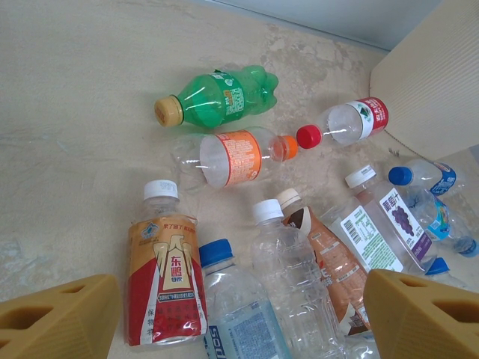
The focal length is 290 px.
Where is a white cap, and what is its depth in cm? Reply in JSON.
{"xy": [160, 187], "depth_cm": 25.7}
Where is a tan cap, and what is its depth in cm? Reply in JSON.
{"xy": [168, 111], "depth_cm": 29.6}
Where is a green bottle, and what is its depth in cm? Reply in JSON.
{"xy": [218, 97], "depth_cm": 31.4}
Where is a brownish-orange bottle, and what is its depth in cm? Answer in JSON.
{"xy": [343, 276], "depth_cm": 29.6}
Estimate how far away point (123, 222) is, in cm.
27.2
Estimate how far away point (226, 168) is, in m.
0.285
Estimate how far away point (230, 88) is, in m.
0.322
